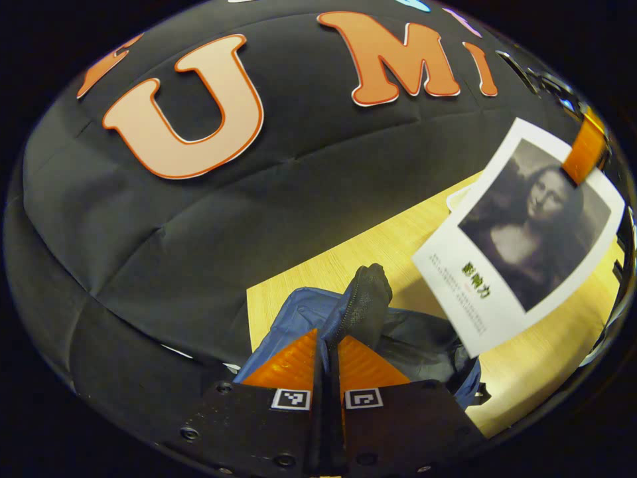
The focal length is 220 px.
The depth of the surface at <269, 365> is 8.8 cm.
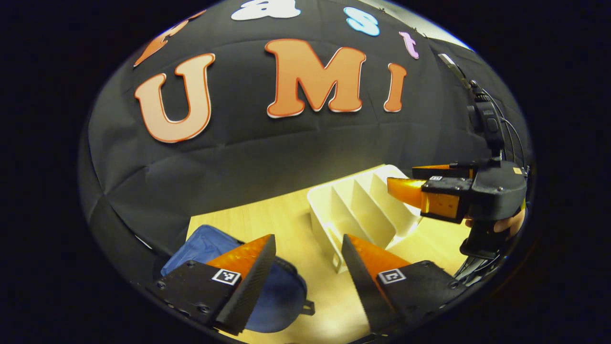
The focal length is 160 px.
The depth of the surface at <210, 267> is 6.5 cm.
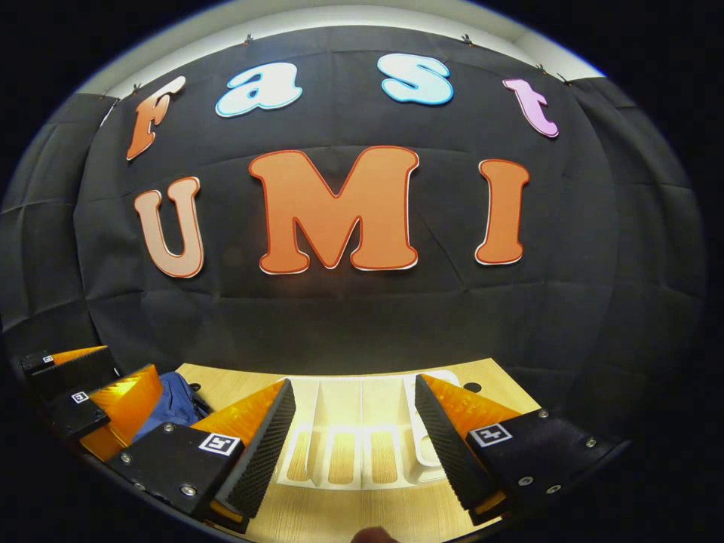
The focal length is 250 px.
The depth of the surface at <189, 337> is 61.4 cm.
